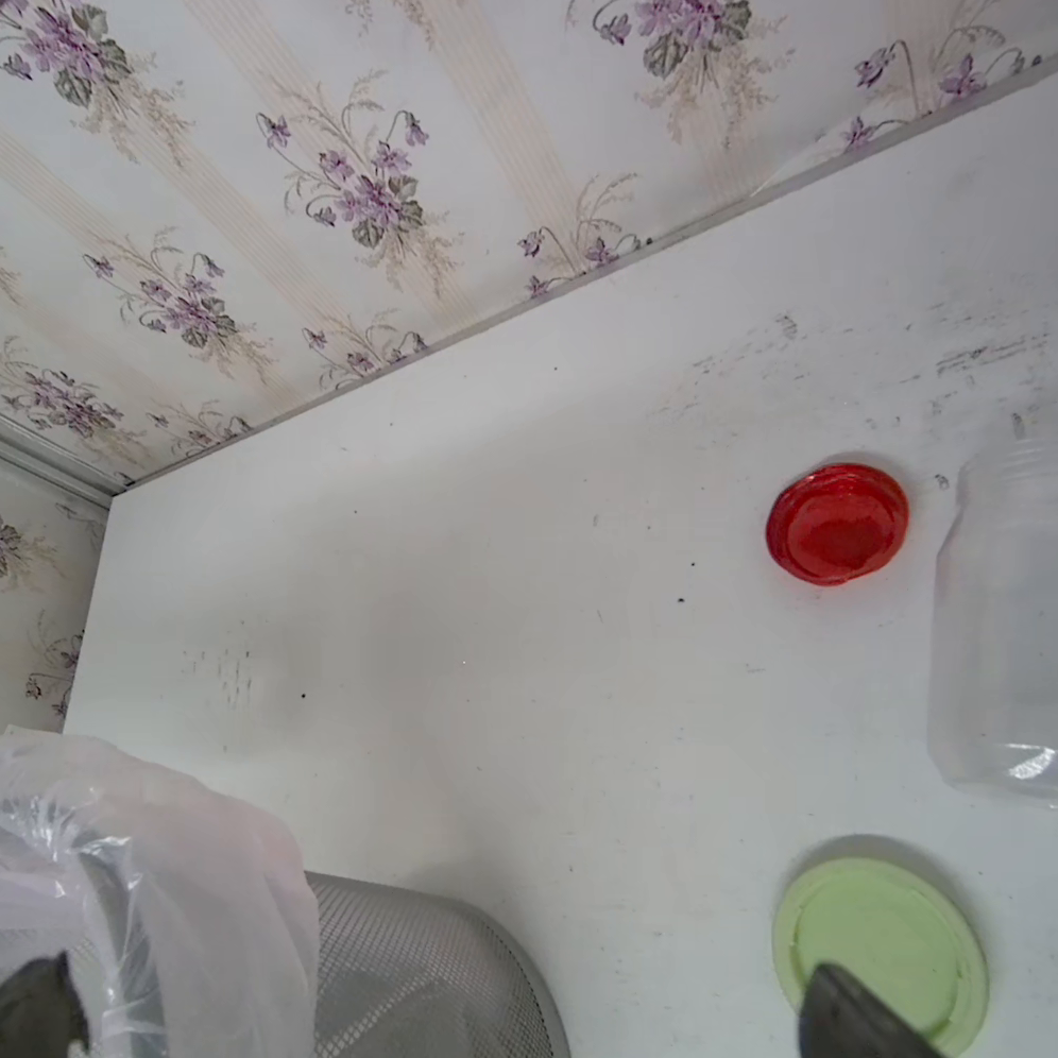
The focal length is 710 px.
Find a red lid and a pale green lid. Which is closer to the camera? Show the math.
Red lid: at (843, 514), depth: about 37.7 cm
Pale green lid: at (865, 917), depth: about 32.1 cm
Comparison: 32.1 < 37.7
Answer: pale green lid
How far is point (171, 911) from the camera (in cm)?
20.6
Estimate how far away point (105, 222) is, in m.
0.568
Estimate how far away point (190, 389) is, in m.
0.741
